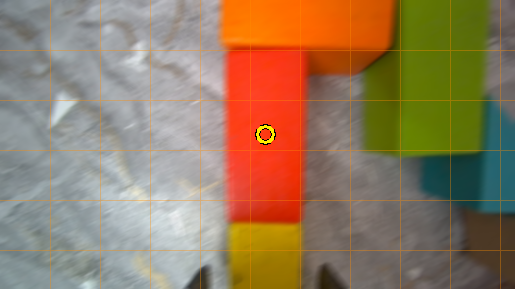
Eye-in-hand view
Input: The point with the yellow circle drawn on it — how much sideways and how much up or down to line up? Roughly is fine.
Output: 0 centimetres to the left, then 6 centimetres up.
